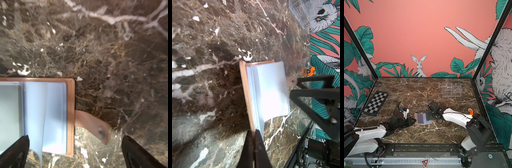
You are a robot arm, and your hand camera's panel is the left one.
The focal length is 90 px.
> how much the gripper must go left-right, up-down and front-back for touching the tan leather-look folding card holder at (70,101)? Reply in plain English.
The arm brings its fingertips to the tan leather-look folding card holder at (70,101) by translating the gripper 0.006 m left, 0.012 m up and 0.044 m forward.
